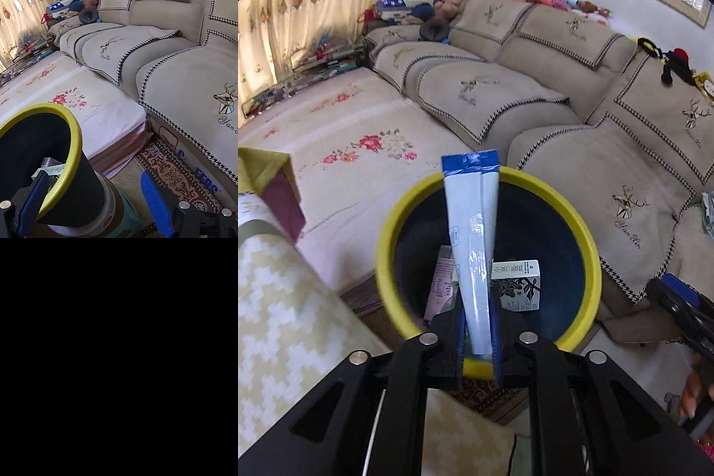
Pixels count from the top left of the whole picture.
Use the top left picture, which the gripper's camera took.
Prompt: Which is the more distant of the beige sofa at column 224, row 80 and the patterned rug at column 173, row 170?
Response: patterned rug

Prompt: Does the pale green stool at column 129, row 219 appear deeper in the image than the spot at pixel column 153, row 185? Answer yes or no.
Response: Yes

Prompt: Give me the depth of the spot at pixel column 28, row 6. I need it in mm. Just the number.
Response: 1802

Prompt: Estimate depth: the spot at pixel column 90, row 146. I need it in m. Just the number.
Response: 0.797

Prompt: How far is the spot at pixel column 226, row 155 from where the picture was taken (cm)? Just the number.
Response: 40.5

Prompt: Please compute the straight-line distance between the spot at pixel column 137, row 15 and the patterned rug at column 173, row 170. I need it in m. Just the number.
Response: 1.278

